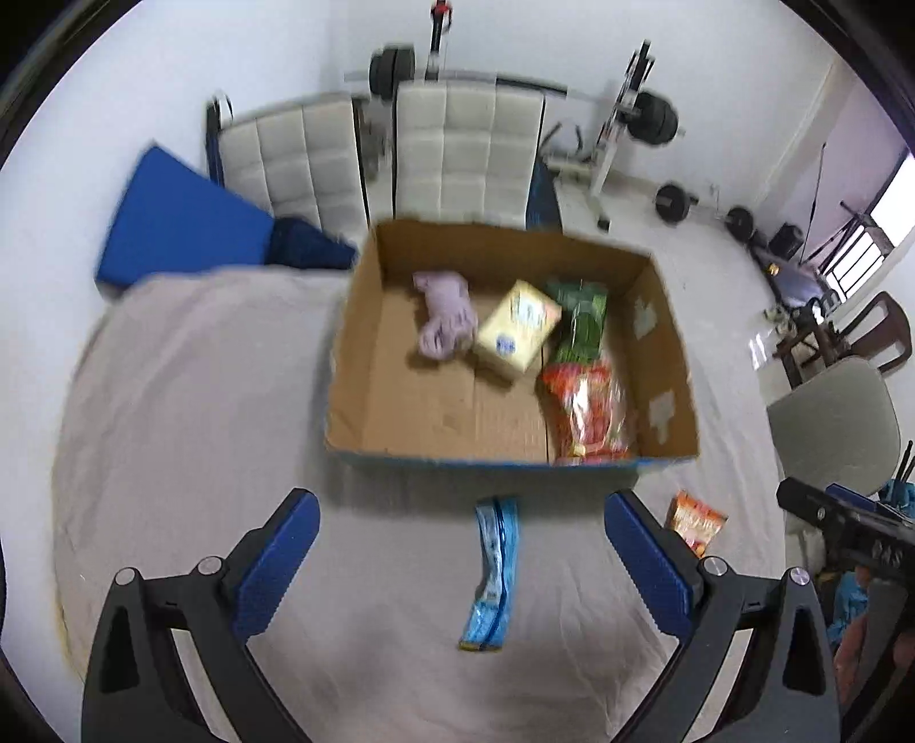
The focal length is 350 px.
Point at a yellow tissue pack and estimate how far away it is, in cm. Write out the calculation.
Position in the image: (518, 329)
Edges: (489, 369), (541, 292)
Size in the image = √((541 - 489)² + (369 - 292)²) = 93 px
Physical size ≈ 12.1 cm
Distance = focal length × physical size / size in the image = 350 × 12.1 / 93 = 45.5 cm
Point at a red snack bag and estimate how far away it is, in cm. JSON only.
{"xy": [588, 410], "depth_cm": 38.4}
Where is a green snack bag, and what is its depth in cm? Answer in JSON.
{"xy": [579, 320], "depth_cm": 40.9}
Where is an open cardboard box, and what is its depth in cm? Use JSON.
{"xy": [347, 365], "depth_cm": 34.3}
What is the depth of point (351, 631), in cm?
29.2
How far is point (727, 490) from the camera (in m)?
0.415
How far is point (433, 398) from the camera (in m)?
0.428
